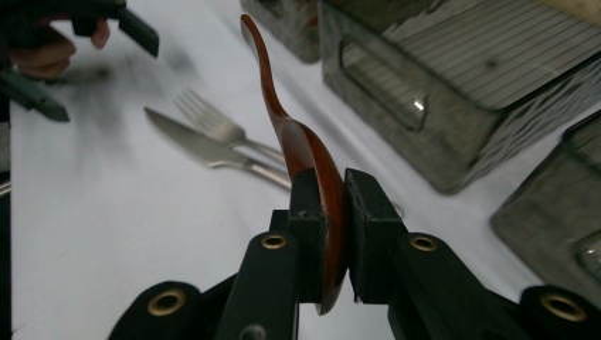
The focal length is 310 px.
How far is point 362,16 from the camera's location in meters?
0.257

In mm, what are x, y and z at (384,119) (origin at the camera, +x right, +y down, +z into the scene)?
(58, -35, 212)

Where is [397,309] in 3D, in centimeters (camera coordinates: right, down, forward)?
(2.2, 3.2, 7.0)

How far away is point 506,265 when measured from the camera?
0.169 meters

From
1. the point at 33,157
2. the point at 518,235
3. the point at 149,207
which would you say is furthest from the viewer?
the point at 33,157

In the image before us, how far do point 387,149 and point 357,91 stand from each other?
0.156 feet

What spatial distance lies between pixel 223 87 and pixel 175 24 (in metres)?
0.144

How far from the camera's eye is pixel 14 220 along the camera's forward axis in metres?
0.226

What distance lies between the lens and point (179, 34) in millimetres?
350

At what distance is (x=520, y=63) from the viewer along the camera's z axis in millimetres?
260

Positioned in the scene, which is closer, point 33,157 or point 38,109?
point 38,109

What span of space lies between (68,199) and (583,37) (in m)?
0.447

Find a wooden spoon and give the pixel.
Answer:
(302,142)

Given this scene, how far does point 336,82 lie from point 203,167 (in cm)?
12.5

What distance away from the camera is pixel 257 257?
0.211ft

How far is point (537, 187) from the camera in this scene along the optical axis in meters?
0.138

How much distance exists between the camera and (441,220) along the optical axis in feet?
0.618

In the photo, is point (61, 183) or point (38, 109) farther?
point (61, 183)
